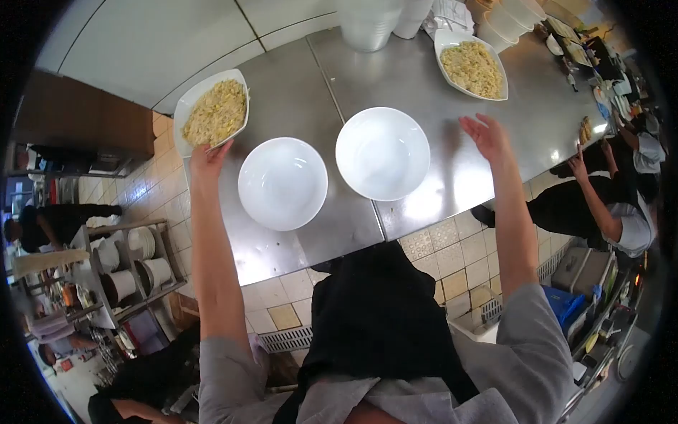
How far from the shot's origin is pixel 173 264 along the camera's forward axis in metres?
1.306

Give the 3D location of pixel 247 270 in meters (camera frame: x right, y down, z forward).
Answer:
(-0.238, 0.152, 0.524)

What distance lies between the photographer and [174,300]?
138.0cm

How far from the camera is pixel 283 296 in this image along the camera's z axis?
134.2cm

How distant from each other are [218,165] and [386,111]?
36.5cm

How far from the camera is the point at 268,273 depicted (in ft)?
1.703

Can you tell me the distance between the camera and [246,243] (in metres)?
0.523

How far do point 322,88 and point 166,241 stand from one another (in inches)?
63.92

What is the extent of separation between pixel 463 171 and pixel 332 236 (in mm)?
373

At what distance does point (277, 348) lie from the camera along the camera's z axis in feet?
4.536

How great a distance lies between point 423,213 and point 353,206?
2.242ft

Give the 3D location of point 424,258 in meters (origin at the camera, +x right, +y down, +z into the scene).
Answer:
(0.545, 0.299, 1.317)

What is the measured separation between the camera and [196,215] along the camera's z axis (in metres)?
0.342

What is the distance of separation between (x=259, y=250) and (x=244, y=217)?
3.65 inches

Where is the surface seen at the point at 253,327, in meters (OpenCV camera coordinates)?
(-0.623, 0.846, 1.364)

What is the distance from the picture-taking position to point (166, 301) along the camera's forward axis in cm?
137.8

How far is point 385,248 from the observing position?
0.832 meters

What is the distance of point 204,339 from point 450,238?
1.395 meters
